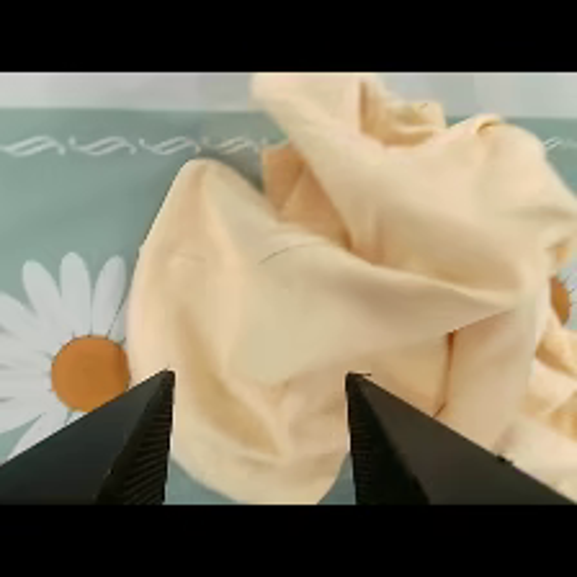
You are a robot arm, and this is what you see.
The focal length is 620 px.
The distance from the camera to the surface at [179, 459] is 31.4 centimetres.
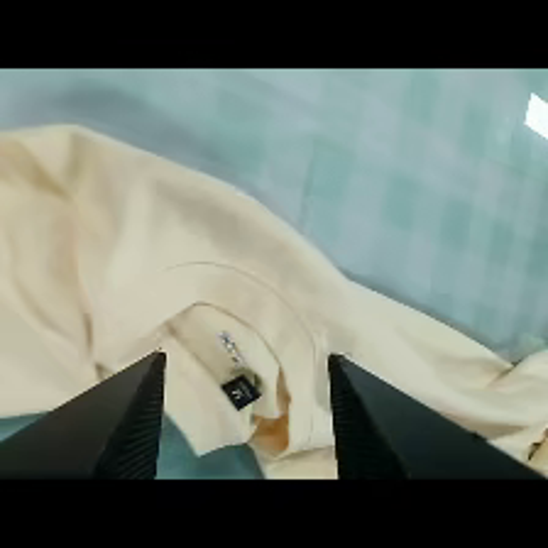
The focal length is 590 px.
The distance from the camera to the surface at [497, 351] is 56.2 centimetres.
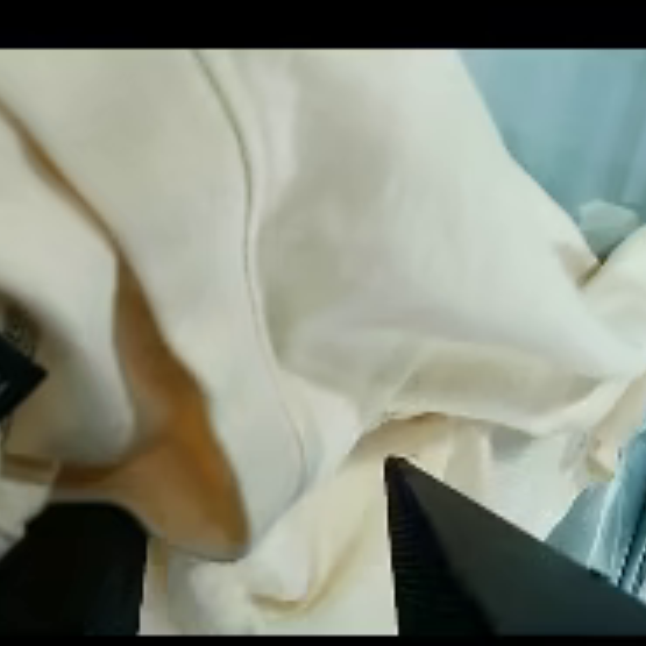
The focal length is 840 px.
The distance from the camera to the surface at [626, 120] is 41.8 centimetres.
